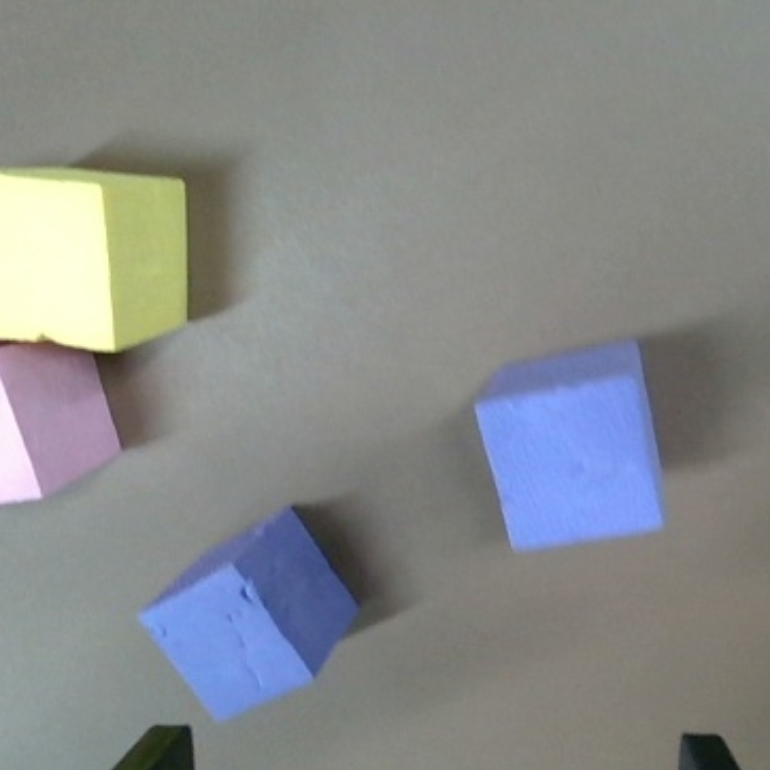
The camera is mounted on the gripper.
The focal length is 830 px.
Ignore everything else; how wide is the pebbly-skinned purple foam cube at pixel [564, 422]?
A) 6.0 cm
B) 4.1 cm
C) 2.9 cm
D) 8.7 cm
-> A
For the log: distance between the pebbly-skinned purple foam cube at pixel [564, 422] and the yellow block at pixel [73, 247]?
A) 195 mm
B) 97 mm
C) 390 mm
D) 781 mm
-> A
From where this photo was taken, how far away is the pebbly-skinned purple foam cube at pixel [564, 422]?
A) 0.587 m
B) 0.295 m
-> B
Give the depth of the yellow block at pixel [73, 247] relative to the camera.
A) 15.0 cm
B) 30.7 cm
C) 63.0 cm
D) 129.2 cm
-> B
